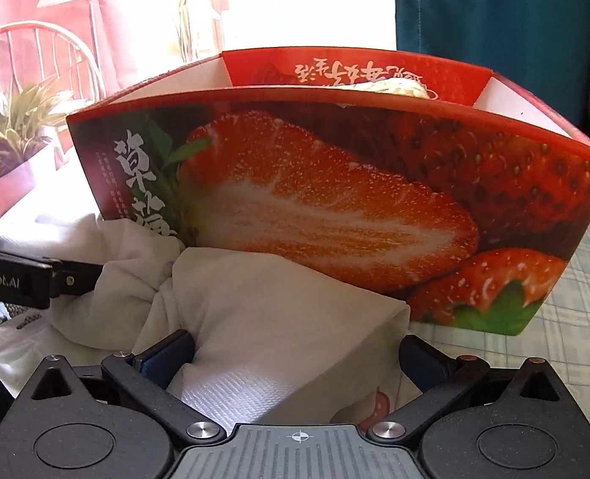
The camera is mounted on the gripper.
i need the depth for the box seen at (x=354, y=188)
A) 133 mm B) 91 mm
A
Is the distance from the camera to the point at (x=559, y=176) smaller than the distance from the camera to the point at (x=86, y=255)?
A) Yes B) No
A
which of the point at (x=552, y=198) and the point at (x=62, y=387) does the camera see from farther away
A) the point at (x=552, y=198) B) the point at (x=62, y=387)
A
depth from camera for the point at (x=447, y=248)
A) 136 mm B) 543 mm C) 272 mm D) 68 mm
A
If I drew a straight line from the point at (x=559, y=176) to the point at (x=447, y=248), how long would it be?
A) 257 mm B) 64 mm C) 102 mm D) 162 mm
B
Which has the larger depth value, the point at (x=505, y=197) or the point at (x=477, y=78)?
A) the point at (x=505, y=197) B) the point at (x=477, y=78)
B
